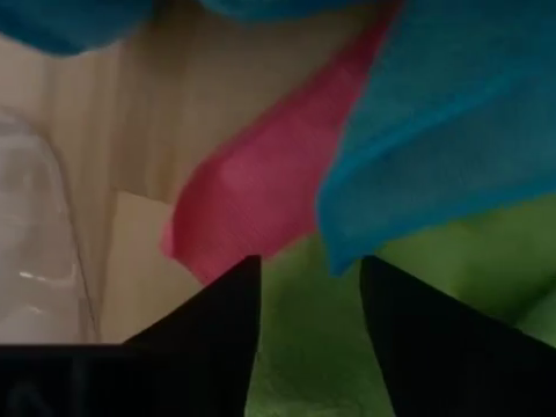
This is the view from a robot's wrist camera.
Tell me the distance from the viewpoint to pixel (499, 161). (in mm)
Approximately 106 mm
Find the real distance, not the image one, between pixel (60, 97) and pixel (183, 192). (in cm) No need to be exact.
Approximately 6 cm
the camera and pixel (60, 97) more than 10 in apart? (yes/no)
No
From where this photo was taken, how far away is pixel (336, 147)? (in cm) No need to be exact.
Approximately 13 cm
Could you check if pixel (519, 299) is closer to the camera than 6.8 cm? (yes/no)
No
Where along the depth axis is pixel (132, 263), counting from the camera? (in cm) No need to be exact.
Approximately 15 cm
